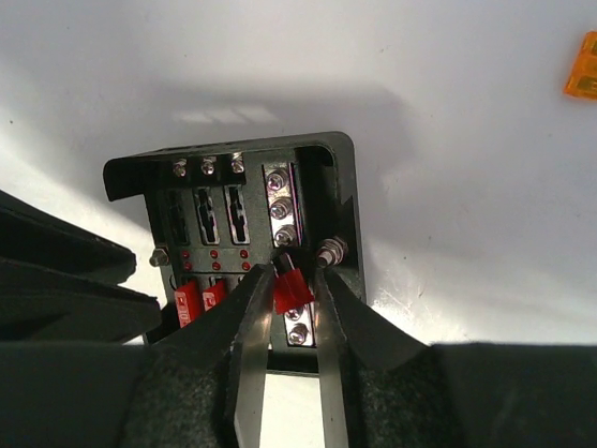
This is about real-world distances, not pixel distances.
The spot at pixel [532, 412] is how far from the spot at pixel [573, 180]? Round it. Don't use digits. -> Five inches.
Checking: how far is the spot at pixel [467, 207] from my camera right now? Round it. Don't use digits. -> Six inches.
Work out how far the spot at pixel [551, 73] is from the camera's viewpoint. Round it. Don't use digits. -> Five inches.
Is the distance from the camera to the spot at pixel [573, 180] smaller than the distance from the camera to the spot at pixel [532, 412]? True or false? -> False.
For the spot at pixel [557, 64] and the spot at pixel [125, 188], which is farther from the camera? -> The spot at pixel [125, 188].
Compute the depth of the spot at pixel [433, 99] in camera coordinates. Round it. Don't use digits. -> Six inches.
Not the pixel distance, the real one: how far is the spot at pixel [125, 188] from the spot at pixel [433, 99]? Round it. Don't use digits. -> Five inches.
